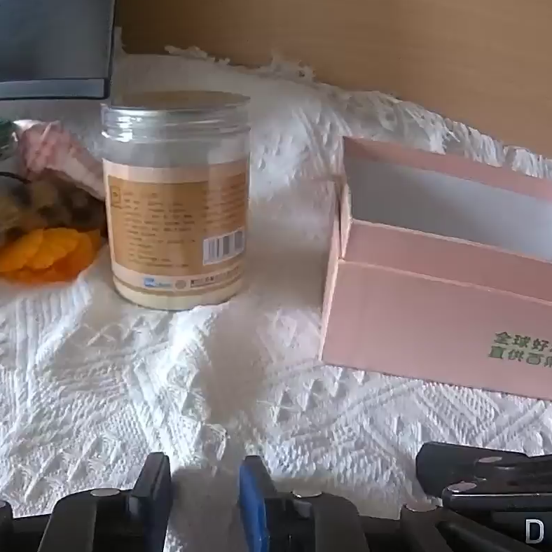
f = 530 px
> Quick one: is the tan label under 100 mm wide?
Yes.
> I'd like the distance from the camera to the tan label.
242 mm.
